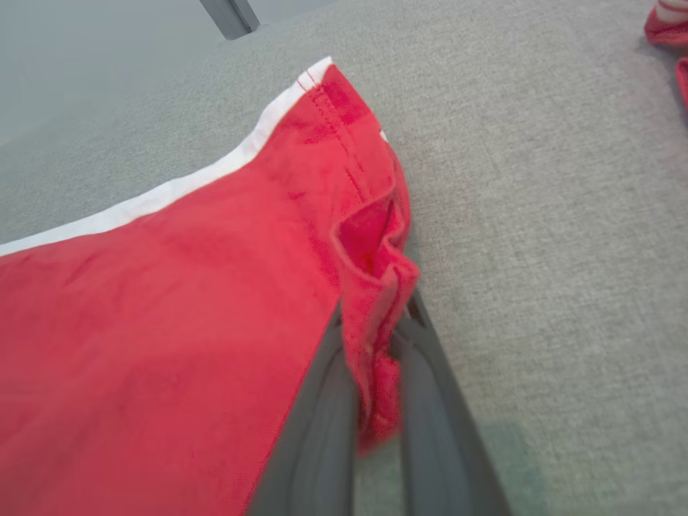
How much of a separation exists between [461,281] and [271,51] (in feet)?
0.78

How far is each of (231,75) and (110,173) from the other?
10.9 centimetres

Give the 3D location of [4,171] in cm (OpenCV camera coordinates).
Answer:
(-30.9, -7.9, 34.1)

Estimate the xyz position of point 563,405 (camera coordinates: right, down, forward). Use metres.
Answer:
(0.069, 0.046, 0.102)

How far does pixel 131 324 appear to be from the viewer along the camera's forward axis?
0.17 meters

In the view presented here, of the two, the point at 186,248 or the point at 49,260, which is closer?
the point at 186,248

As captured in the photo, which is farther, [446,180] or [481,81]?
[481,81]

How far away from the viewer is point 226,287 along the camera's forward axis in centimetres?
15.8

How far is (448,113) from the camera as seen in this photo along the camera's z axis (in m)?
0.17

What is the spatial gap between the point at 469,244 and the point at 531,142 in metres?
0.06

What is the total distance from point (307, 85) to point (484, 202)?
0.10 m

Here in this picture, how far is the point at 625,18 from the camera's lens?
159 mm

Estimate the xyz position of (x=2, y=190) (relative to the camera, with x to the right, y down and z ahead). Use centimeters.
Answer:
(-28.7, -5.7, 31.5)

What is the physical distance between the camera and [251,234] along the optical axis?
0.16 m

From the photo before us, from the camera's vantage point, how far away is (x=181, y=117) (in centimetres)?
25.9

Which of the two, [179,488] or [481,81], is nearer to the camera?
[179,488]

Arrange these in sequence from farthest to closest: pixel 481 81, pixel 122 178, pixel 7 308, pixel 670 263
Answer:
pixel 122 178 > pixel 7 308 > pixel 481 81 > pixel 670 263

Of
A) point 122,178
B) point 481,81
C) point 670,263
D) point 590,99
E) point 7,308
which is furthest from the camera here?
point 122,178

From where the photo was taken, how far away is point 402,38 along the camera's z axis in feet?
0.70

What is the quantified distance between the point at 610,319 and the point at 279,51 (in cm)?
27.1

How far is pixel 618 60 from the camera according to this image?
148mm

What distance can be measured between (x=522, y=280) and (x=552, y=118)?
0.08m

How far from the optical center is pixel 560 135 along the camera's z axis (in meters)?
0.14
